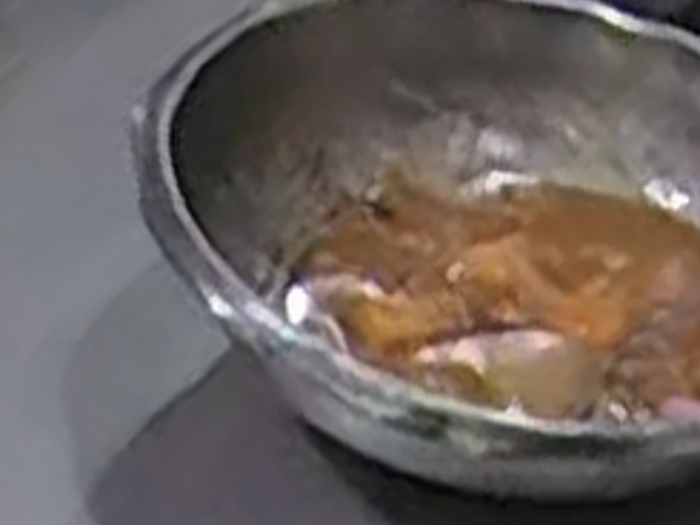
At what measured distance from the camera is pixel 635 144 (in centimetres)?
98.3

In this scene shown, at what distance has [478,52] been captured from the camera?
38.83 inches

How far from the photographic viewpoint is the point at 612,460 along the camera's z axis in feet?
2.441

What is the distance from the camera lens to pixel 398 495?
32.26 inches

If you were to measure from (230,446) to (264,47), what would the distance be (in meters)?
0.212

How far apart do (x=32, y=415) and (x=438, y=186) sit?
0.213 metres

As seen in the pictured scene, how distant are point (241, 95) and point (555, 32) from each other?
14.4cm

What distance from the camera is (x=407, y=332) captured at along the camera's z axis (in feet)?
2.949

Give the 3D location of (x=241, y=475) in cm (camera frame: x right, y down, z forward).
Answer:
(-4.0, 7.8, 81.8)

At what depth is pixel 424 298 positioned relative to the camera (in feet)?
2.982

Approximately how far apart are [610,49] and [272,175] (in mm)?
159

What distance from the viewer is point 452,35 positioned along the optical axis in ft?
3.227

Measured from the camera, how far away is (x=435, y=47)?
0.988 meters

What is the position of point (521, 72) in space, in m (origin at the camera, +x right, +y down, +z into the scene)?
(0.077, -0.085, 0.980)

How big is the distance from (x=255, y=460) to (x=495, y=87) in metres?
0.248

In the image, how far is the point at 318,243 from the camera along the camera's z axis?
93.8 centimetres

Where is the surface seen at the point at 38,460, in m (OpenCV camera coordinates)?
(-0.116, 0.074, 0.834)

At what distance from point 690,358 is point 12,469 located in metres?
0.265

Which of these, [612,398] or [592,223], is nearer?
[612,398]
